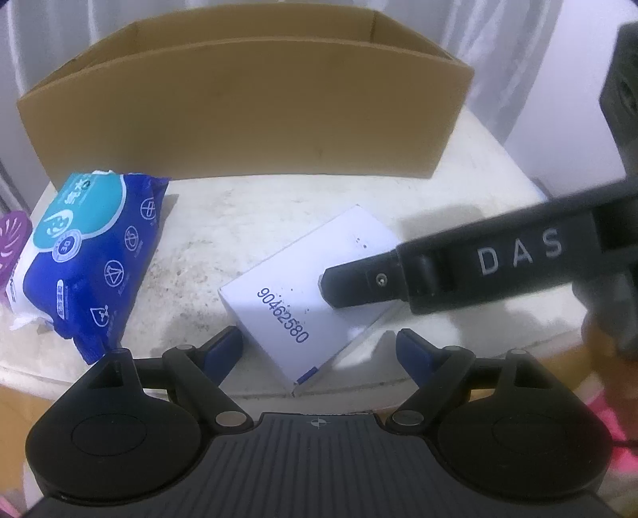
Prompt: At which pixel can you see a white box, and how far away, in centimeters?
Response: 303,279, 14.8 cm

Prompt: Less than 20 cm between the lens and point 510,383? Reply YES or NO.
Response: YES

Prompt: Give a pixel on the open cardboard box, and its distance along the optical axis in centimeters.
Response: 247,112, 18.2 cm

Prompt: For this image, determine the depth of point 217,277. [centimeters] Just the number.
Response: 17.3

